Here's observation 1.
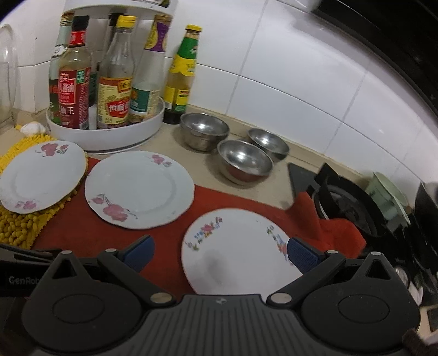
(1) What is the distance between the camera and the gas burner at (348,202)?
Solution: 0.424 meters.
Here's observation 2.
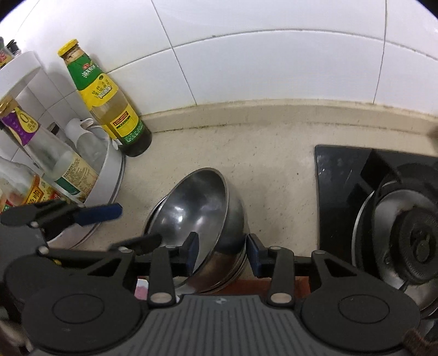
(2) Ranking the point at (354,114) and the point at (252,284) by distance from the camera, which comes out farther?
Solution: The point at (354,114).
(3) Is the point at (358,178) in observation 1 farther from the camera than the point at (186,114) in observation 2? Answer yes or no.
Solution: Yes.
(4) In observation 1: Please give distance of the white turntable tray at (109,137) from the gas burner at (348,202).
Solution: 0.533 meters.
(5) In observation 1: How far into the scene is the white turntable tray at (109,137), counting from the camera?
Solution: 0.325 meters.
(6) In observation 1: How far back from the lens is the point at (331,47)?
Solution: 0.380 meters.
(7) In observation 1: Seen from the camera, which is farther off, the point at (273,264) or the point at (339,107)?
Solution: The point at (339,107).
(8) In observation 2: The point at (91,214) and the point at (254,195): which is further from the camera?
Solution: The point at (254,195).
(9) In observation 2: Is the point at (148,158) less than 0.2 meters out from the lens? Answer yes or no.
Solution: No.
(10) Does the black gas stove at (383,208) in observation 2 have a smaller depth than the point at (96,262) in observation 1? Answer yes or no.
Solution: No.
